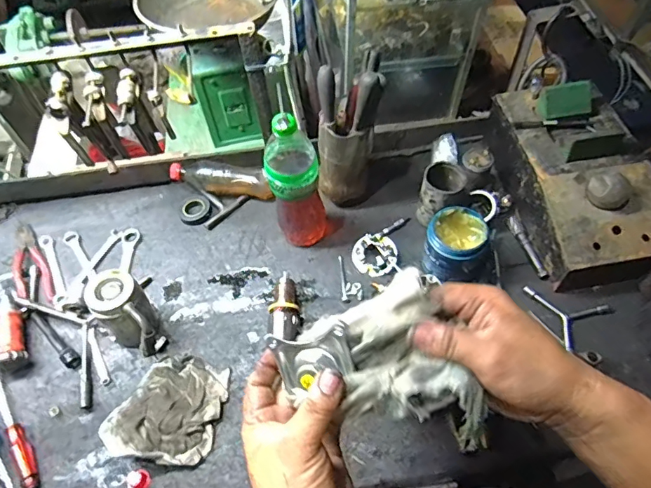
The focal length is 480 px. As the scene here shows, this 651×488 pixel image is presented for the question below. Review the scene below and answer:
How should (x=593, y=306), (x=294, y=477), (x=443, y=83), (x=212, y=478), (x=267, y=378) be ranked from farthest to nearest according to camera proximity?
(x=443, y=83), (x=593, y=306), (x=212, y=478), (x=267, y=378), (x=294, y=477)

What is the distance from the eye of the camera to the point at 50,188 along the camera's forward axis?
3.101ft

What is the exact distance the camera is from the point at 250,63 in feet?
2.270

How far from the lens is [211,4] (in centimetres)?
90.4

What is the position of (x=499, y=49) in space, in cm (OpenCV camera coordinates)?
(40.1, -44.9, 109.9)

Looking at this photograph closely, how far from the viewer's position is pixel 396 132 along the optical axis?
3.011ft

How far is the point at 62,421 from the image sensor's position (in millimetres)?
705

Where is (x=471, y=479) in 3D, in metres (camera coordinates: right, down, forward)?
(0.195, 0.315, 0.636)

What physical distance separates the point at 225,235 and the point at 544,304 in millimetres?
550

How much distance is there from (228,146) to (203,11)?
0.264 meters

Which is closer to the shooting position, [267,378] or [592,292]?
[267,378]

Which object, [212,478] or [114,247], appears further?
[114,247]

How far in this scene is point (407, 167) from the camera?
0.921 metres

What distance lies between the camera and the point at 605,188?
707mm

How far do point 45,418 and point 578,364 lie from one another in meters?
0.718

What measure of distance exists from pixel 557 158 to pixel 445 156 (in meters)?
0.196

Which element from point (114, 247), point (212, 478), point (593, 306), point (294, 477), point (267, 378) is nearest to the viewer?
point (294, 477)

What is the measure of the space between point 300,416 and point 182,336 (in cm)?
45.5

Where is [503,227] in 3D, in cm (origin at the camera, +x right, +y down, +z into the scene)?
(31.0, -2.9, 82.9)

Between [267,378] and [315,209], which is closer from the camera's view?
[267,378]

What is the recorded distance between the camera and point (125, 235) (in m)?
0.870

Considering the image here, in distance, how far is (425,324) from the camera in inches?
14.46

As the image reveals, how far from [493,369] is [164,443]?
513 millimetres
